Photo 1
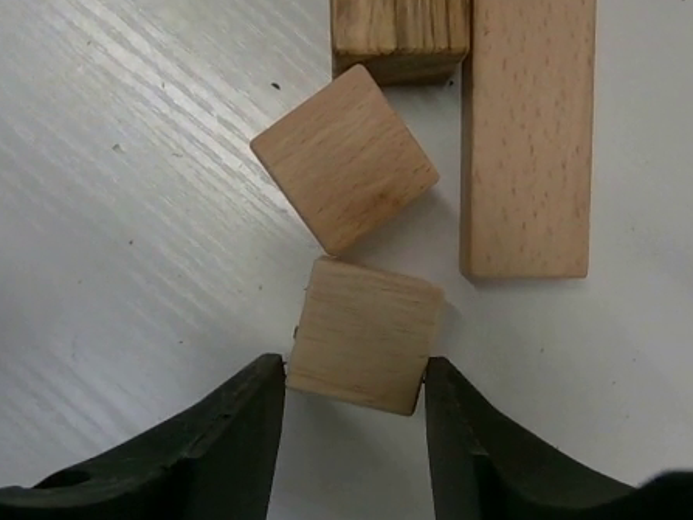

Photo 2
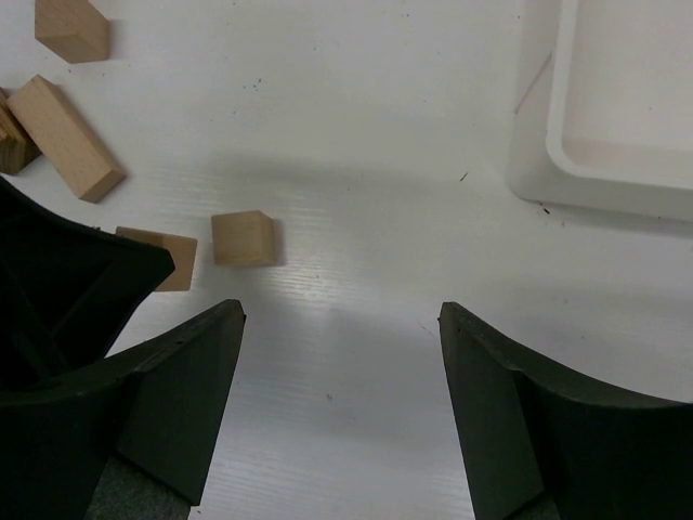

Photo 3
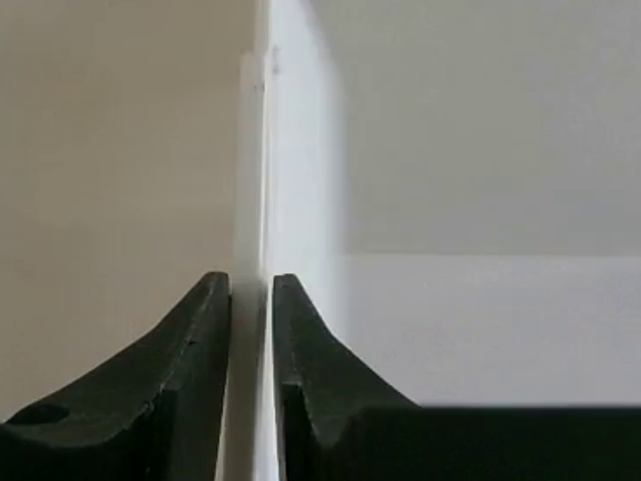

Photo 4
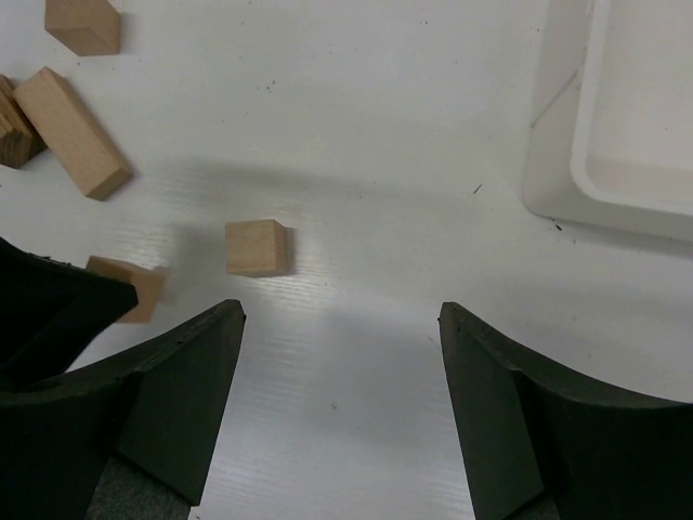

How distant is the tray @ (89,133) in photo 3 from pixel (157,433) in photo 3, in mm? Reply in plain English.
167 millimetres or so.
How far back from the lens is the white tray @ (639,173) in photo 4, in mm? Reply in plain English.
Its depth is about 259 millimetres.
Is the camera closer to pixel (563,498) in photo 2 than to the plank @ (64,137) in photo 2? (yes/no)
yes
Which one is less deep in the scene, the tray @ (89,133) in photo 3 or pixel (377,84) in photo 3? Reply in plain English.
The closer one is the tray @ (89,133) in photo 3.
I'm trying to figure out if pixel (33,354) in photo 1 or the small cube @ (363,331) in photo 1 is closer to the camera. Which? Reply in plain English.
Should be the small cube @ (363,331) in photo 1.
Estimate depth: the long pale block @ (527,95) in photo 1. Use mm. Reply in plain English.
Looks like 146 millimetres.
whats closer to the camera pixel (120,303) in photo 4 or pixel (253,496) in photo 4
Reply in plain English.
Pixel (120,303) in photo 4 is closer.
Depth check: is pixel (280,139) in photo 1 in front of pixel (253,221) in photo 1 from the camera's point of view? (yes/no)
yes
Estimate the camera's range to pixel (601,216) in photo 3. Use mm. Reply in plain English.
Its depth is about 700 millimetres.
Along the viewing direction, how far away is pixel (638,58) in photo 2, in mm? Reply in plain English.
264 millimetres, roughly.
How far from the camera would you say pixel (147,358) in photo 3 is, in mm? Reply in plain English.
It's about 94 millimetres away.
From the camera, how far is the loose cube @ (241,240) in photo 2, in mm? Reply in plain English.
244 millimetres or so.
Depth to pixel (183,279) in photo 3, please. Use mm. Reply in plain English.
Its depth is about 194 millimetres.
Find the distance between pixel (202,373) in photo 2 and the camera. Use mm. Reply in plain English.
The camera is 112 millimetres from pixel (202,373) in photo 2.
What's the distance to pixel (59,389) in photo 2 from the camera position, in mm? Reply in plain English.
Somewhere near 72 millimetres.
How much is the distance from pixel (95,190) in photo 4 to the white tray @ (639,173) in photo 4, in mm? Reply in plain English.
Looks like 340 millimetres.
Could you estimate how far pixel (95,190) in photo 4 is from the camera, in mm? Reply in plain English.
It's 267 millimetres away.
